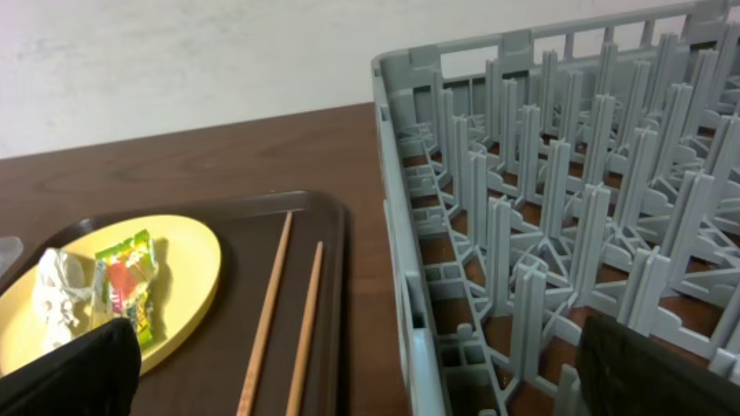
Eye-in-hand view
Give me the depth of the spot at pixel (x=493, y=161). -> About 42.1 cm
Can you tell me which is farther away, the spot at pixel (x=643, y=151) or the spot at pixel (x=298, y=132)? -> The spot at pixel (x=298, y=132)
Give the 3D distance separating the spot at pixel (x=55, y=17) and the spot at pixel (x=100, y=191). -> About 23.2 cm
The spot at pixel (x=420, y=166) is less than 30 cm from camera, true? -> No
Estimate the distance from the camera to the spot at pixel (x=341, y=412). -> About 25.6 cm
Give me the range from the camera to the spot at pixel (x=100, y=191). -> About 51.0 cm
